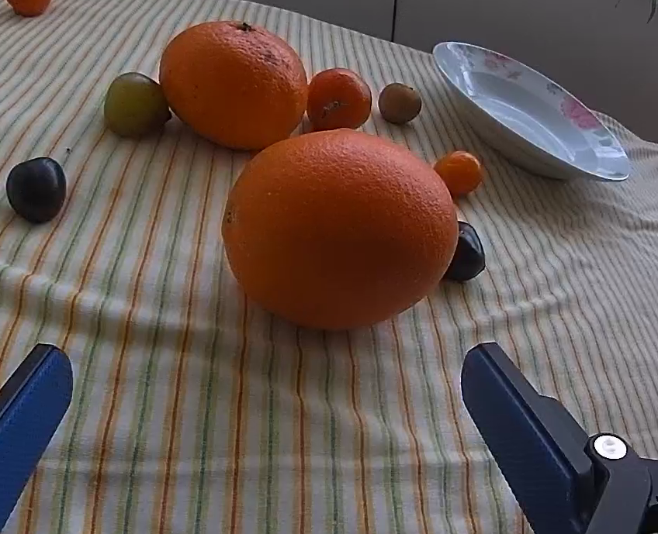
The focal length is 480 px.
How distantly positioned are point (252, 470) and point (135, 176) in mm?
128

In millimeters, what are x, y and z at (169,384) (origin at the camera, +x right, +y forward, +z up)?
(-46, 132, -36)

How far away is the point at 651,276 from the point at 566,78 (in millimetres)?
480

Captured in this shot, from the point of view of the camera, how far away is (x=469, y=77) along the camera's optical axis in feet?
1.158

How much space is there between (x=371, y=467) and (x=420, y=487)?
17 millimetres

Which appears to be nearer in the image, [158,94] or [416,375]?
[416,375]

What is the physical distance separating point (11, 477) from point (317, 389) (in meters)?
0.097

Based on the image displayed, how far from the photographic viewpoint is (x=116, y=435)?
0.381ft

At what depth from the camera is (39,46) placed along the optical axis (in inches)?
9.27

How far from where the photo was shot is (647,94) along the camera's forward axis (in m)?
0.638

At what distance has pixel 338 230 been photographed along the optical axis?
0.127 meters

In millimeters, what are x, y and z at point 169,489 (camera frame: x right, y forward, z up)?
(-40, 113, -61)

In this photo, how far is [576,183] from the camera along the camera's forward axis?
0.325 meters

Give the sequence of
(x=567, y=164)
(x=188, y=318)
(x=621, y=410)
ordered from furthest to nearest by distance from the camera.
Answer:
1. (x=567, y=164)
2. (x=621, y=410)
3. (x=188, y=318)

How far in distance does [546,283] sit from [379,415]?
125 millimetres

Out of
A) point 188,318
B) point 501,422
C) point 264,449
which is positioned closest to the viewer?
point 501,422

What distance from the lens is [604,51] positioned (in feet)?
1.926

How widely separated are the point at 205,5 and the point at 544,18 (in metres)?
0.479

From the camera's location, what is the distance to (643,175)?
1.315 ft

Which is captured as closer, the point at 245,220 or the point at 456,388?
the point at 245,220

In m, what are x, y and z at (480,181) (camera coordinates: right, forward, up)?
(0.085, 0.252, 0.045)

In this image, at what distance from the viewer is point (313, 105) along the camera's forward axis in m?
0.244
